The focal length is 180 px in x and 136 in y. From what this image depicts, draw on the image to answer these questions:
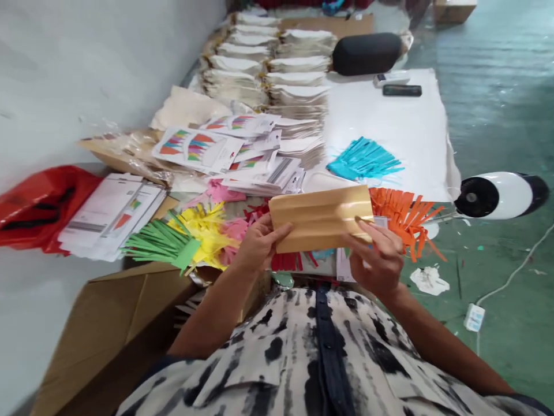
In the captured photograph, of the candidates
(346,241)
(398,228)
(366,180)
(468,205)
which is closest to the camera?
(346,241)

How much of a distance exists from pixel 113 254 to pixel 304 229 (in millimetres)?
683

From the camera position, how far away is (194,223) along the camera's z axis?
2.137 ft

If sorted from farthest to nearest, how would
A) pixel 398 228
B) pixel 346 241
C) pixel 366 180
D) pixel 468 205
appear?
pixel 468 205 > pixel 366 180 > pixel 398 228 > pixel 346 241

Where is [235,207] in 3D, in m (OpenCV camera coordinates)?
(-0.149, -0.004, 0.685)

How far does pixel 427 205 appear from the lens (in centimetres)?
57.2

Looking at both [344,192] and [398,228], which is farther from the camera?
[398,228]

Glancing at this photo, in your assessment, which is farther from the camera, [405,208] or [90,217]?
[90,217]

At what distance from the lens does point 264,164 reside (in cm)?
54.2

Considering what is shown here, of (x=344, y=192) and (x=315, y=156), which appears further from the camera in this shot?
(x=315, y=156)

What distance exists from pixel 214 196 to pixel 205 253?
0.261 metres

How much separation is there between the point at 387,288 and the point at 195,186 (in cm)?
71.6

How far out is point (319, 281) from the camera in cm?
55.4

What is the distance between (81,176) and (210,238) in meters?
0.556

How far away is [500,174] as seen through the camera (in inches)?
26.98

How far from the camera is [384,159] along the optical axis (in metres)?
0.646

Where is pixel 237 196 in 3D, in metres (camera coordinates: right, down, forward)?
(-0.139, -0.053, 0.668)

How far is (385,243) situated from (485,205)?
0.763 m

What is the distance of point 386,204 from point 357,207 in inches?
15.01

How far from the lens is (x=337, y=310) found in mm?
362

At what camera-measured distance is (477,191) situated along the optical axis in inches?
25.98

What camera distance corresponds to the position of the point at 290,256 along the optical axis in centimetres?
58.0

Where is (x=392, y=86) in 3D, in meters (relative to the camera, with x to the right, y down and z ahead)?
(0.513, -0.715, 0.764)
